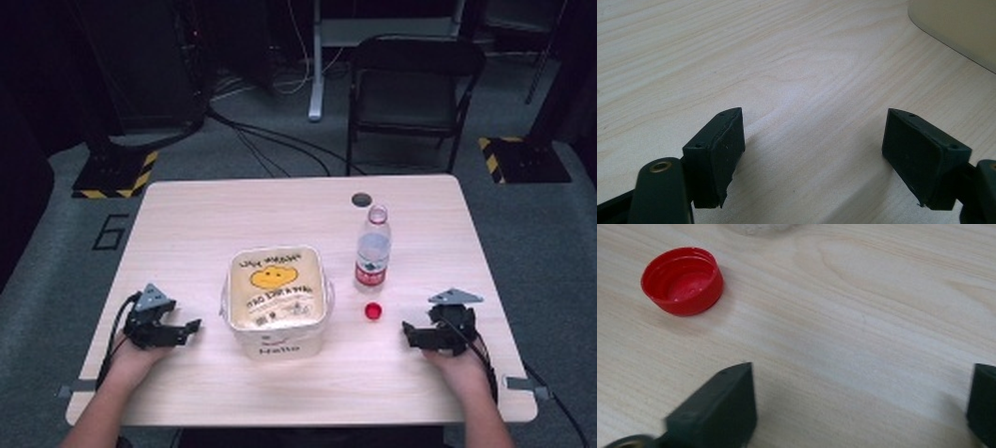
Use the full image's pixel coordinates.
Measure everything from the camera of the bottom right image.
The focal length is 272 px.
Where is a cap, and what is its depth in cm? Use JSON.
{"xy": [684, 280], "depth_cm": 12.9}
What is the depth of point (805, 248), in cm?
14.2
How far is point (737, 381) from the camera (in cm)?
7.2
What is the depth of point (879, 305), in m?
0.12
